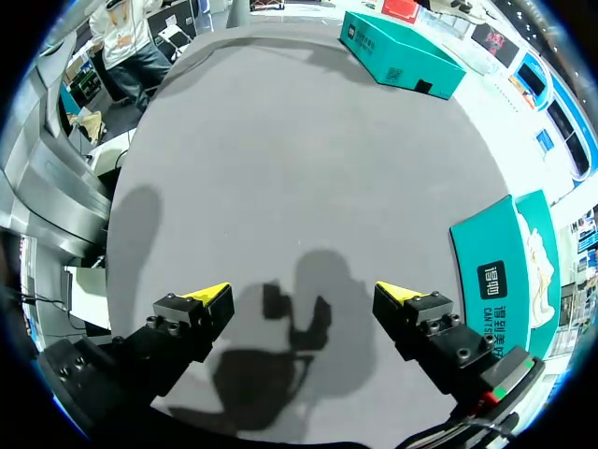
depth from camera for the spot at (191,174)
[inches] 11.1 inches
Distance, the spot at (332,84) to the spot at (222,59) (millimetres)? 358 millimetres
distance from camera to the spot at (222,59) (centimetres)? 42.8 centimetres
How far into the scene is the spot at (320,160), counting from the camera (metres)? 0.305 metres
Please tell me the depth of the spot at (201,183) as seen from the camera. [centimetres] 27.7 centimetres
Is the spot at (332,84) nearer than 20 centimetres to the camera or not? no
